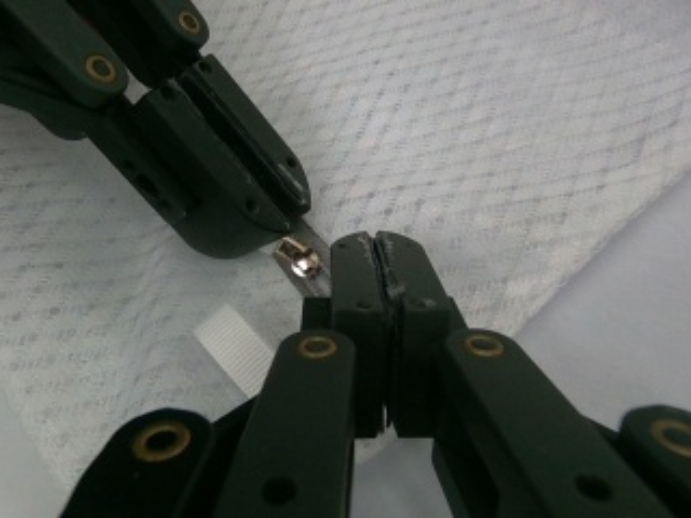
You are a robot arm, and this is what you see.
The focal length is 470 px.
### Estimate, in the real 3D scene, the distance from the surface at column 219, row 292 to the surface at column 68, row 44.
Approximately 6 centimetres.

### How far apart are the surface at column 273, row 236 and the surface at column 89, row 225 in real space, point to point?
Approximately 6 centimetres.

### For this photo, is the surface at column 68, row 44 or the surface at column 273, row 236 closer to the camera?
The surface at column 68, row 44.

### So how far away from us is the surface at column 342, row 344 in this picture?
Approximately 7 centimetres.

### Tell me how far into the scene the surface at column 219, row 292 sits, measured from the camera.
Approximately 12 centimetres.

### camera to the surface at column 504, row 128 distance pls
Approximately 13 centimetres.

